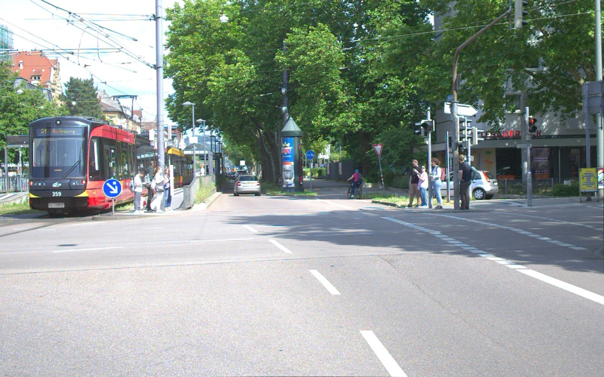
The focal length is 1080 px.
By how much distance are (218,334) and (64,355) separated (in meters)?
1.74

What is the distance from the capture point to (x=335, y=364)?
29.0ft

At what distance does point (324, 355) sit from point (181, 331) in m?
1.89

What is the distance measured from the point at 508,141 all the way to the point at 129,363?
6182cm

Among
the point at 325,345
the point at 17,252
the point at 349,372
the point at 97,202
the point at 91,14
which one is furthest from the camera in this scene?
the point at 91,14

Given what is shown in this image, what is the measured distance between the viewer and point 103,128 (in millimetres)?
37249

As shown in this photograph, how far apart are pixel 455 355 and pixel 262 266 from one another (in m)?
8.04

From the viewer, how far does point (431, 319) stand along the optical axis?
11601 millimetres

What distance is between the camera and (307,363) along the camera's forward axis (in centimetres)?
892

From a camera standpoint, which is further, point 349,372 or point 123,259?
point 123,259

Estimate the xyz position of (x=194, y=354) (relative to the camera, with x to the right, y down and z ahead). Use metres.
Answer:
(-0.91, 1.46, 9.29)

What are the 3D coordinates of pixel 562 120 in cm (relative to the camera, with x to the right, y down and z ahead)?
(1725, -417, 7093)

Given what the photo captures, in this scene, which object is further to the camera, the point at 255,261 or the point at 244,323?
the point at 255,261

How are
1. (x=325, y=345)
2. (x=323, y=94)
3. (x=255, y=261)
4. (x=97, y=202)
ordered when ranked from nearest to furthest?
(x=325, y=345) → (x=255, y=261) → (x=97, y=202) → (x=323, y=94)

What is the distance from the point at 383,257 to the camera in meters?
18.6

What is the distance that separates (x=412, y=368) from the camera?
28.6ft

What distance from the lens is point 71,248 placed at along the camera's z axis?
69.9 ft

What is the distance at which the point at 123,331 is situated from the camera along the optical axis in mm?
10737

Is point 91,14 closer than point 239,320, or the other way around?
point 239,320

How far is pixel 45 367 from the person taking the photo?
8.67 m

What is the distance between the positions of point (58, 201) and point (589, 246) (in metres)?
19.8

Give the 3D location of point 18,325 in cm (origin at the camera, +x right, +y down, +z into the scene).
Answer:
(-290, 144, 1110)

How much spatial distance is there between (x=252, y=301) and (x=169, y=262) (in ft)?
17.3
